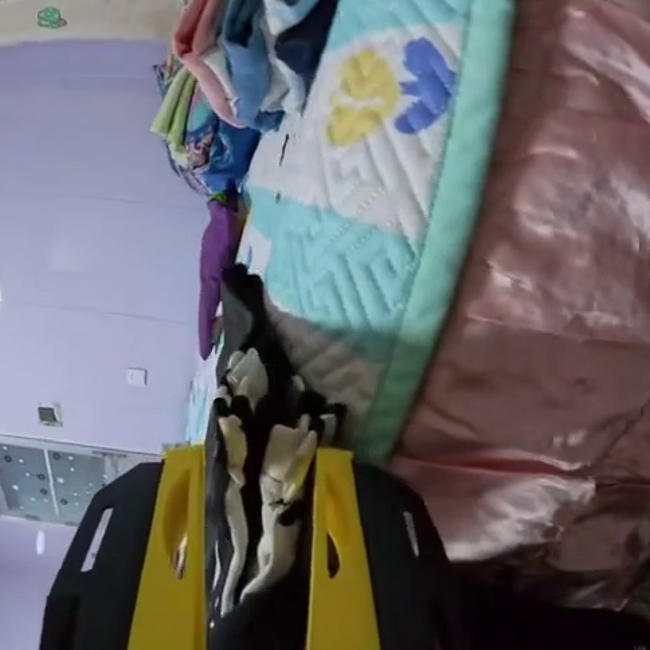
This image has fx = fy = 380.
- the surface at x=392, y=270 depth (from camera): 195 mm
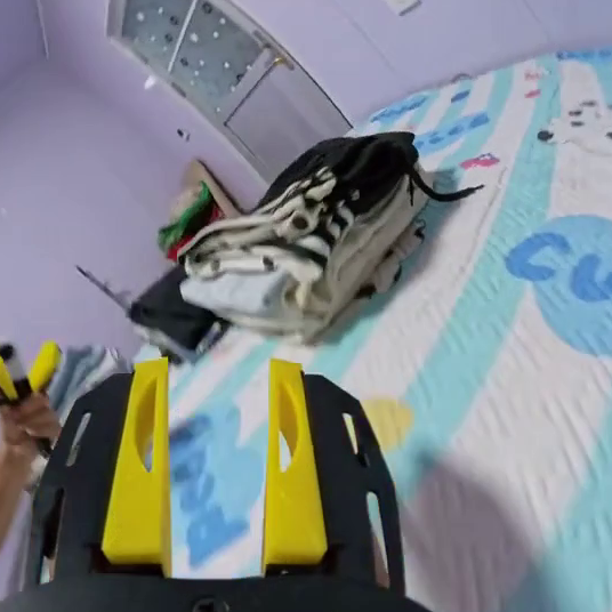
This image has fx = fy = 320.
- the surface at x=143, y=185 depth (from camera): 2259 mm
